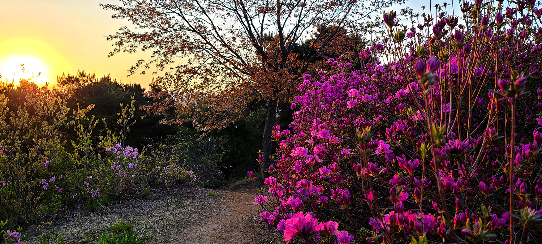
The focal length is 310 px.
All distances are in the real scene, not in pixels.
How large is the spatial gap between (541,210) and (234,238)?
275 centimetres

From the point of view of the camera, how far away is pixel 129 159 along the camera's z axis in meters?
5.13

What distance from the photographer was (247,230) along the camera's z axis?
11.6 feet

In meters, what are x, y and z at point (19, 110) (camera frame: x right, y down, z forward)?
(-3.72, -0.18, 4.63)

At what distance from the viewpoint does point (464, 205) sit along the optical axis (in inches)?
57.5

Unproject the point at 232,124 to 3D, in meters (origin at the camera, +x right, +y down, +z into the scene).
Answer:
(-1.44, 0.11, 11.80)

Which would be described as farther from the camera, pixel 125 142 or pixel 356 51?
pixel 125 142

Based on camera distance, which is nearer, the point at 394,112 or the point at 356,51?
the point at 394,112

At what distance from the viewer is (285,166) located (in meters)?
2.89

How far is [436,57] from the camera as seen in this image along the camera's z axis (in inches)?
97.0

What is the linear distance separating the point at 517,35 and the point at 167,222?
4.15 meters

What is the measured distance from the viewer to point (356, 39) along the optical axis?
31.0 ft

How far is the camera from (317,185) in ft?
8.32

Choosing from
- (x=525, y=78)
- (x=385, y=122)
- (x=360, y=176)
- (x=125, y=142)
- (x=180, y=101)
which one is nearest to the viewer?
(x=525, y=78)

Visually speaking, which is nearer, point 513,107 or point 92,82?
point 513,107

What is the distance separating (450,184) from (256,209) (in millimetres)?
3795

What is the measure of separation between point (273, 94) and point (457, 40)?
21.6ft

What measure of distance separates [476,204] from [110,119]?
47.3ft

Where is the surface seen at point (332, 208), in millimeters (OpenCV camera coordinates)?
(470, 662, 2396)

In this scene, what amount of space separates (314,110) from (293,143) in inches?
17.2

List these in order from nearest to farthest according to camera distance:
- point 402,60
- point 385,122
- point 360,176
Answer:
point 360,176 < point 402,60 < point 385,122

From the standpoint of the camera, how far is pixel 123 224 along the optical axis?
148 inches

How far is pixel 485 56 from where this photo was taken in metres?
2.33
